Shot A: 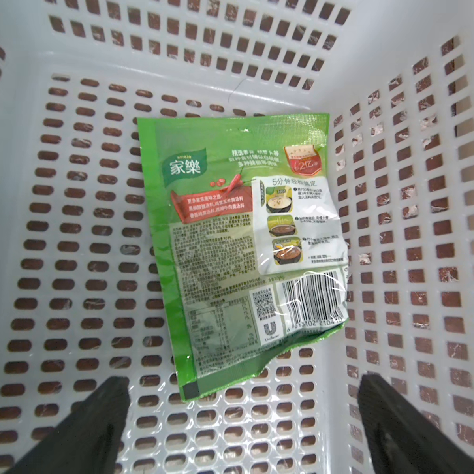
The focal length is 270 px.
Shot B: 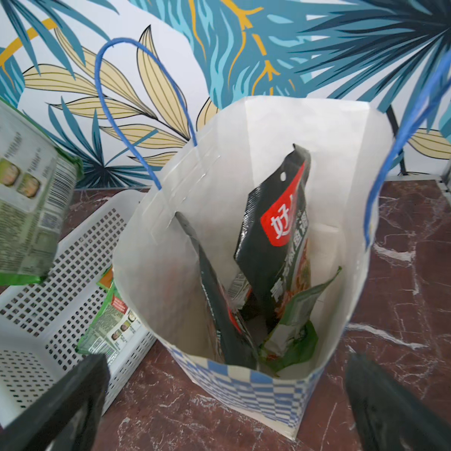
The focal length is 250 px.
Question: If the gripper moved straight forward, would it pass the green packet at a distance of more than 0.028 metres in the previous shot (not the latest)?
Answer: no

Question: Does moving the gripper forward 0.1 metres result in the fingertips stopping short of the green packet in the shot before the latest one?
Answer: no

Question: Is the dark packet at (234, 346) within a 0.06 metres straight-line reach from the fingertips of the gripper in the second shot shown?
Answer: no

